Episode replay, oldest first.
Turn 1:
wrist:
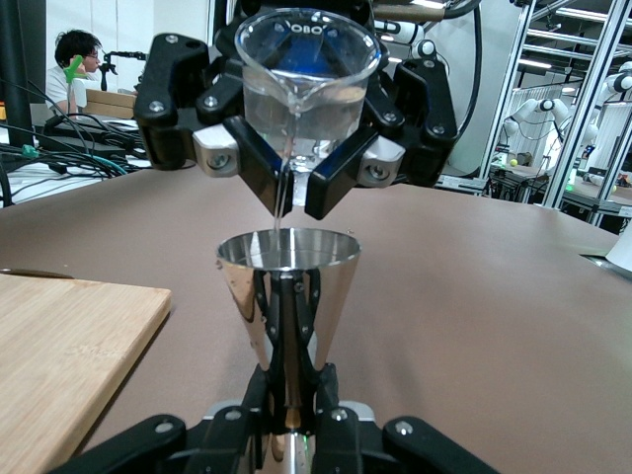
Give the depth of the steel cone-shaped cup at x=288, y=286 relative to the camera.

approx. 10.7 cm

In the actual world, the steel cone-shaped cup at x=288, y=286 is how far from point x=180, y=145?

approx. 9.5 cm

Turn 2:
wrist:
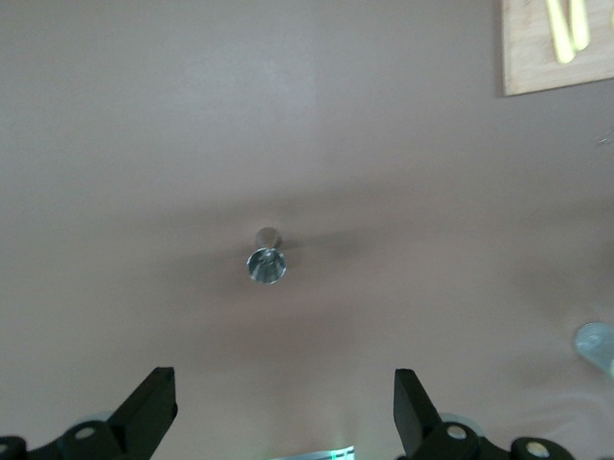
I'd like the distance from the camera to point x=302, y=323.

approx. 62.1 cm

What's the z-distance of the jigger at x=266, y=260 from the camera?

approx. 47.1 cm

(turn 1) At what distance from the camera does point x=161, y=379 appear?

approx. 24.6 cm

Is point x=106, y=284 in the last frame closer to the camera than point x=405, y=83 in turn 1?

nope

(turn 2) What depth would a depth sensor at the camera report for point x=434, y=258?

approx. 61.2 cm

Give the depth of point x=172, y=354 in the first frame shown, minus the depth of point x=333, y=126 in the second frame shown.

-26.7 cm

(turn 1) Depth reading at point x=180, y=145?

approx. 16.6 cm

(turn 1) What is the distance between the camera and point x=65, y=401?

approx. 19.3 cm

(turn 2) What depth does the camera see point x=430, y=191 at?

approx. 57.9 cm

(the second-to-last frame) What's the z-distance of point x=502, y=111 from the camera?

approx. 181.5 cm

